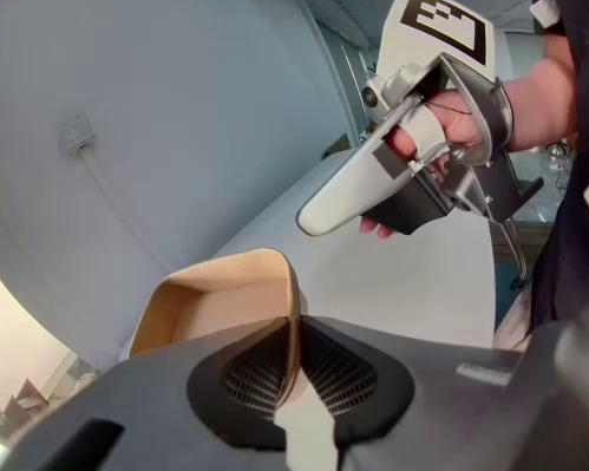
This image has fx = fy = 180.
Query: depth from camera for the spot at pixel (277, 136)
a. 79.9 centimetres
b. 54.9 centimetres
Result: a.
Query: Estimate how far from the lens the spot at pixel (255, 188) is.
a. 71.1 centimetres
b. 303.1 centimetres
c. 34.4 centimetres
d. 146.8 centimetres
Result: a.
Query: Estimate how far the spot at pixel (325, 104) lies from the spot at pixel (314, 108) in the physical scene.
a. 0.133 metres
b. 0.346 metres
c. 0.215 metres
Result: c.
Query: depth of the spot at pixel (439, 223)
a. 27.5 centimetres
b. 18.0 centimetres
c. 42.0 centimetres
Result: a.
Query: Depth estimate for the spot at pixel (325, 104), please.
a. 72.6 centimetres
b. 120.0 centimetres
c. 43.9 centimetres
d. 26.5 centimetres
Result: b.
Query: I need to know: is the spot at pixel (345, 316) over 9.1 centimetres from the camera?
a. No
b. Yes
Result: b.
